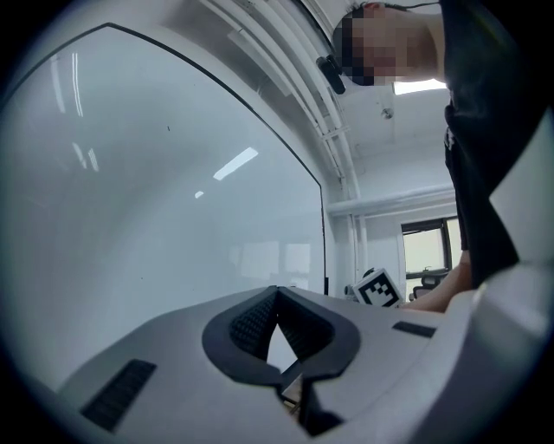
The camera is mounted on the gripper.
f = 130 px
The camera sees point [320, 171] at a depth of 209.2cm.
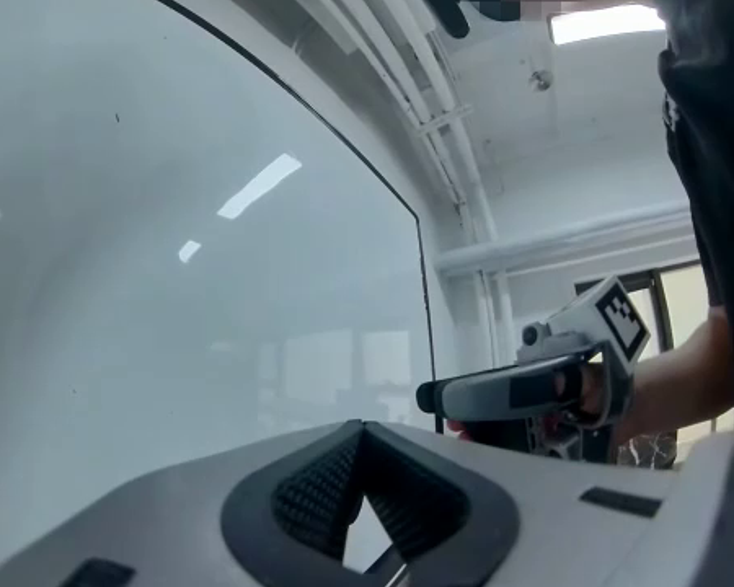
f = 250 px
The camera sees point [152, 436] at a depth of 14.7cm.
